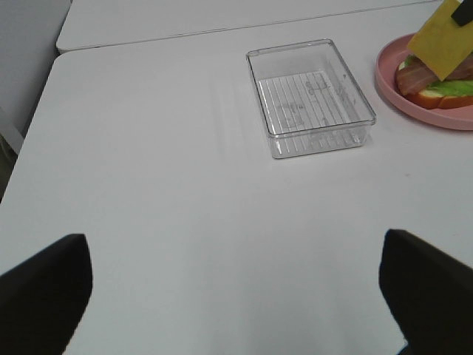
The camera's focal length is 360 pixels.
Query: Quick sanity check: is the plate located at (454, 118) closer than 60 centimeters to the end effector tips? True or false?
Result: True.
